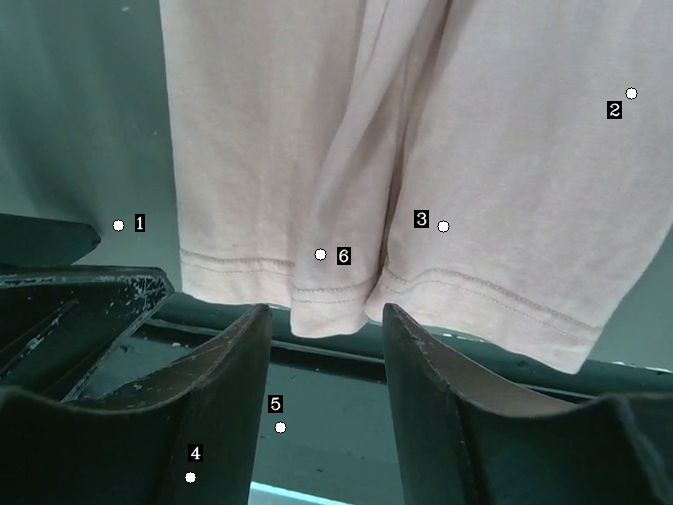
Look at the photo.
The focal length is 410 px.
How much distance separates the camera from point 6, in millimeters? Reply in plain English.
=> The estimated depth of point 6 from the camera is 177 mm.
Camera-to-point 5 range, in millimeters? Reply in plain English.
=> Point 5 lies at roughly 271 mm from the camera.
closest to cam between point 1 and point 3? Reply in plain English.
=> Out of point 1 and point 3, closest to the camera is point 3.
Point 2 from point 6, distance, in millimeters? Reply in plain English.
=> A straight line from point 2 to point 6 would be 133 mm long.
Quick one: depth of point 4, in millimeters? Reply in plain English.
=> The z-distance from the camera to point 4 is 66 mm.
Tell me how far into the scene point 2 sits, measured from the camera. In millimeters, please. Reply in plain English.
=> The depth of point 2 is 151 mm.
